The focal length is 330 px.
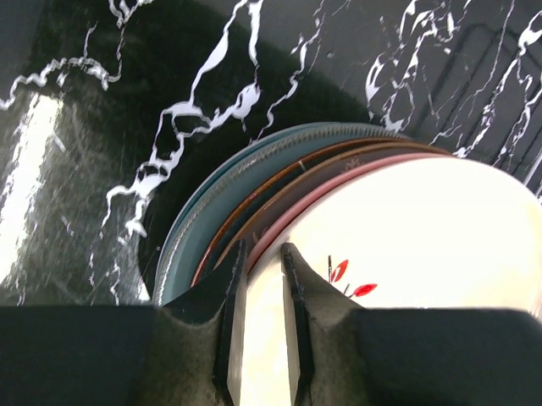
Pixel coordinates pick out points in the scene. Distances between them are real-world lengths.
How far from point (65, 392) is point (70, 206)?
16.5 cm

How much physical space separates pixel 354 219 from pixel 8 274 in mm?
177

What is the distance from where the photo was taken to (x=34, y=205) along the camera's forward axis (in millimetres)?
162

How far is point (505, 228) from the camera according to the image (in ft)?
0.58

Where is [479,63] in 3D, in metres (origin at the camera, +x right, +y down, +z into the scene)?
(0.157, -0.108, 0.247)

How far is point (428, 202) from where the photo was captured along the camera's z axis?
15.8 cm

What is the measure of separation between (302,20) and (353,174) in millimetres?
97

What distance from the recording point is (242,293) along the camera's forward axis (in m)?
0.09

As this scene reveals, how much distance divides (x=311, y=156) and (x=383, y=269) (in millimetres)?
66

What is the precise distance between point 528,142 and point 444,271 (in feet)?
0.73

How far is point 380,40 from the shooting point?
206mm

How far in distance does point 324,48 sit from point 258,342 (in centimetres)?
16.5

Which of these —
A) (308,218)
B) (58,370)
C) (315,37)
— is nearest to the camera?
(58,370)

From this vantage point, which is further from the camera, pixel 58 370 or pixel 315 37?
pixel 315 37

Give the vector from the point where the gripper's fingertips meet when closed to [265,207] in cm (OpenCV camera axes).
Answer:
(-0.1, -1.9, 0.0)

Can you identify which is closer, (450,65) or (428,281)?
(428,281)

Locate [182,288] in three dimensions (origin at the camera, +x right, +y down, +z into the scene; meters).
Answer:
(-0.045, 0.041, 0.165)

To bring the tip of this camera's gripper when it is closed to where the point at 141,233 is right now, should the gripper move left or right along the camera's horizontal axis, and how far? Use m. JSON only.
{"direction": "left", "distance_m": 0.073}

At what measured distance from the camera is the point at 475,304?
192 mm

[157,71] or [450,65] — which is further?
[450,65]

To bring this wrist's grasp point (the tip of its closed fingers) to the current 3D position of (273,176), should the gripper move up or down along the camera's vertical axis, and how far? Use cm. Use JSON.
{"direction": "up", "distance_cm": 3.4}

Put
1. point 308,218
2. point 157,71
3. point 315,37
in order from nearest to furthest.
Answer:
point 308,218
point 157,71
point 315,37

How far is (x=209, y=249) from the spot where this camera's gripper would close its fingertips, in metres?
0.03

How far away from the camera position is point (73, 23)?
142 mm

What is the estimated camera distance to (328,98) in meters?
0.21

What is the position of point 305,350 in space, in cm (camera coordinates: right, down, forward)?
(0.6, 2.6, 5.9)

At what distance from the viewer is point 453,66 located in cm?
23.8
